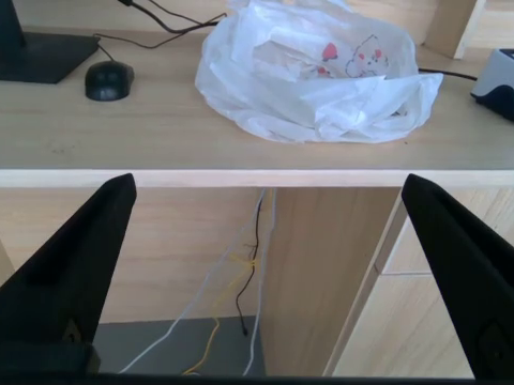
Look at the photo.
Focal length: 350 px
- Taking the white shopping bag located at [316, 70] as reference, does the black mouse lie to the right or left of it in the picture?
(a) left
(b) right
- a
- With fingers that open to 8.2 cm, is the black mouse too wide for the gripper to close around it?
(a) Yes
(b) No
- b
